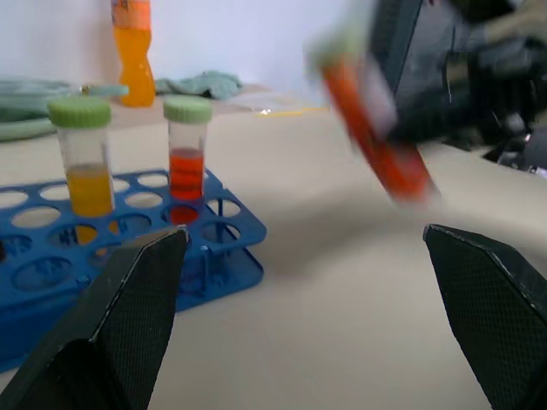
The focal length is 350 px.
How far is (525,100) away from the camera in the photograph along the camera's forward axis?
0.187 m

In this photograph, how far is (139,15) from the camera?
56.7cm

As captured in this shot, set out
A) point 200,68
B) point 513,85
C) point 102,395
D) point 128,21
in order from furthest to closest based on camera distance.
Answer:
point 200,68
point 128,21
point 513,85
point 102,395

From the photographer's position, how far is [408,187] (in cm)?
20.6

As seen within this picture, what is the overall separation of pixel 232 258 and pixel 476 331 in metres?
0.214

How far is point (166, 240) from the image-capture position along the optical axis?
8.4cm

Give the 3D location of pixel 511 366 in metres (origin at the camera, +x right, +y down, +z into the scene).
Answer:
(0.046, 0.031, 0.066)

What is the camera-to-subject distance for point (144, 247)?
74 millimetres

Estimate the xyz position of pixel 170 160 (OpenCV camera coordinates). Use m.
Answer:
(-0.077, -0.033, 0.259)

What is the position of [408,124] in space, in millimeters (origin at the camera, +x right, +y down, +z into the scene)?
(73, -44, 188)

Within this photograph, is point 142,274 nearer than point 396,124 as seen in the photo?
Yes

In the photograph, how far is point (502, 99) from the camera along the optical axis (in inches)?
7.36

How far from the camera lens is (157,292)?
0.079 metres

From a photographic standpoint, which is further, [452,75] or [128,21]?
[128,21]

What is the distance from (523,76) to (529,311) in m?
0.172

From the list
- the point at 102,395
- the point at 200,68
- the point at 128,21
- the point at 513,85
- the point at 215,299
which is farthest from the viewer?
the point at 200,68

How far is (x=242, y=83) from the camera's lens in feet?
2.918

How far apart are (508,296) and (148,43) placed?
67.0cm

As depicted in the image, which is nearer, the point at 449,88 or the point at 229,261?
the point at 449,88

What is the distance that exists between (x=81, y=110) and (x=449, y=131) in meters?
0.210

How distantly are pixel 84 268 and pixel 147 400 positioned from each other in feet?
0.459

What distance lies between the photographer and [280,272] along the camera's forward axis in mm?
277

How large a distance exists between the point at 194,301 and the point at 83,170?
0.111 m
